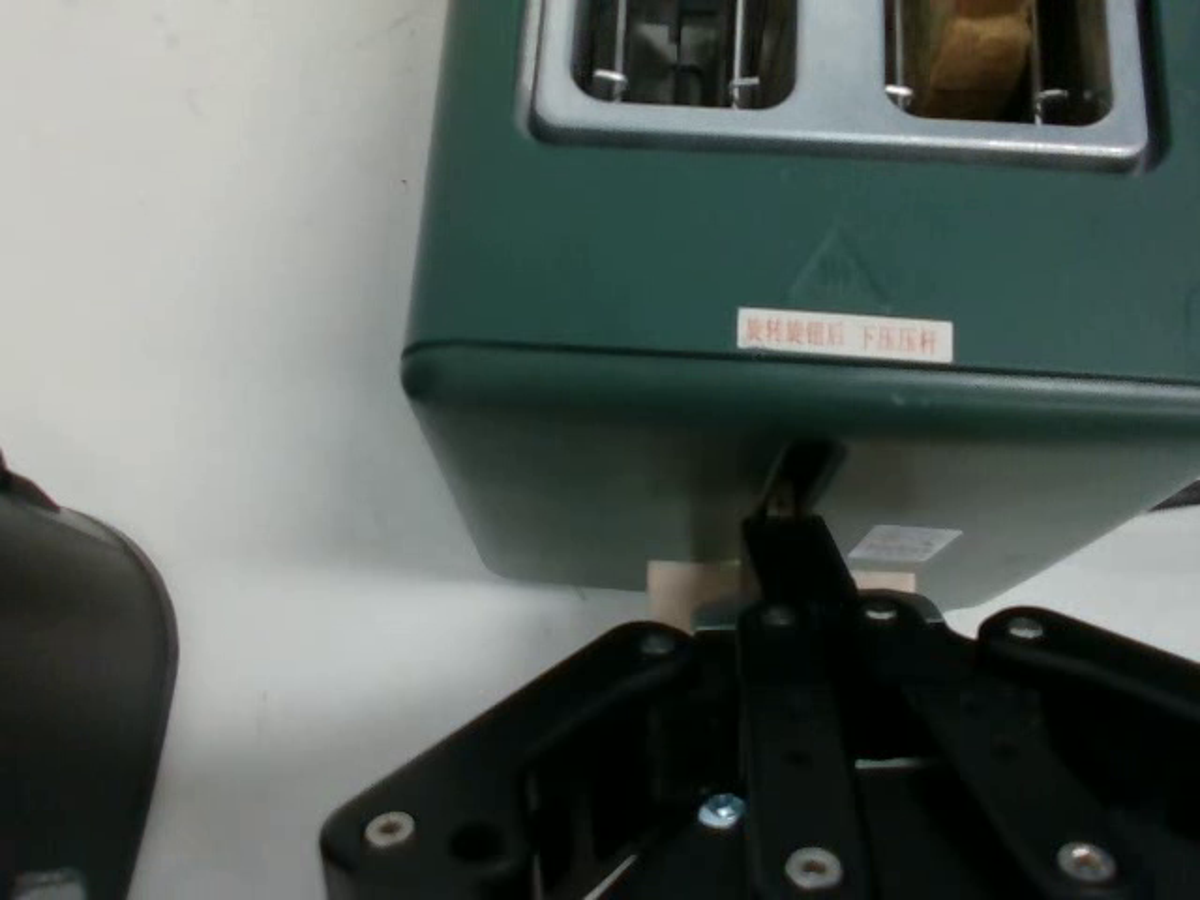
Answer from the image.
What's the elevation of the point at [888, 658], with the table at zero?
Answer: About 16.9 cm
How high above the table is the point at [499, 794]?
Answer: About 18.9 cm
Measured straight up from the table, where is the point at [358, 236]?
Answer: About 0.0 cm
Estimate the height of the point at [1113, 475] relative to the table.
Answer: About 13.9 cm
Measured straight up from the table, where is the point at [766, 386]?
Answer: About 15.8 cm
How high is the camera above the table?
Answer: About 30.9 cm
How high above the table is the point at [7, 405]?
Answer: About 0.0 cm
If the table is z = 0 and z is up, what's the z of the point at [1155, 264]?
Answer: About 16.1 cm
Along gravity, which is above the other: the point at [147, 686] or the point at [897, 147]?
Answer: The point at [897, 147]
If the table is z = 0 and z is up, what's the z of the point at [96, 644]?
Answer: About 4.8 cm
